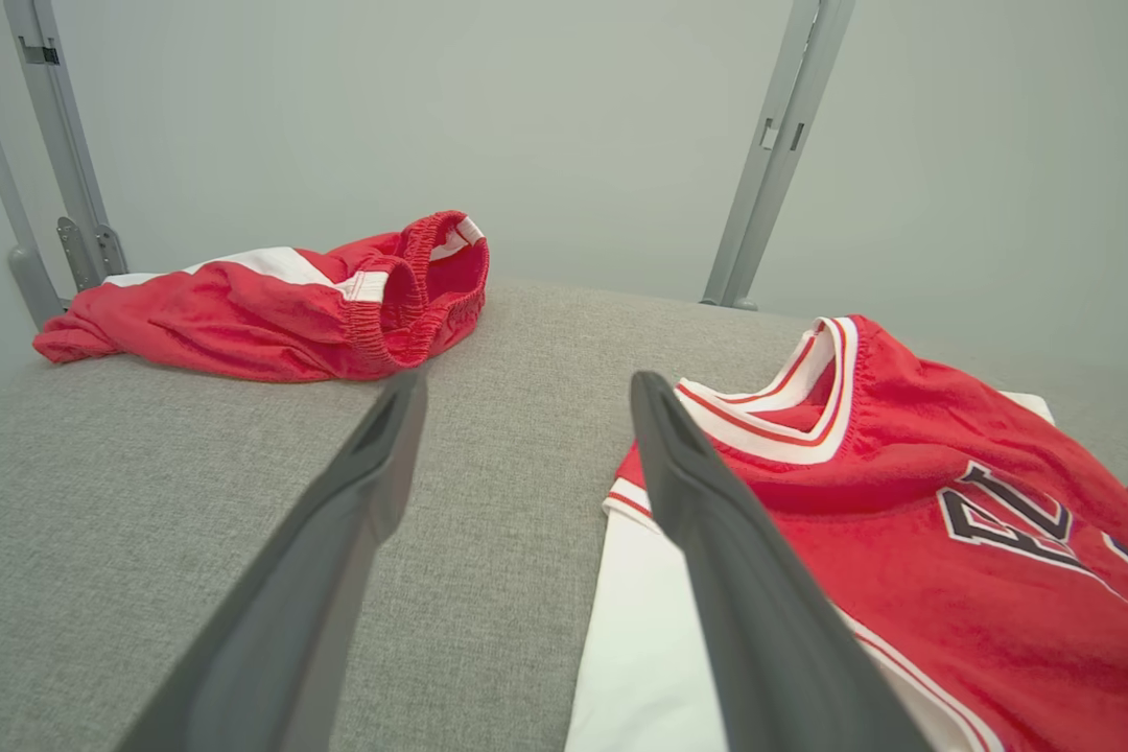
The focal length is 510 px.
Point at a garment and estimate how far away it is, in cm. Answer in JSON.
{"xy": [274, 314], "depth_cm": 29.3}
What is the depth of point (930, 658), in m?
0.18
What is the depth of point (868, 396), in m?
0.30
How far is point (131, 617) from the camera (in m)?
0.18
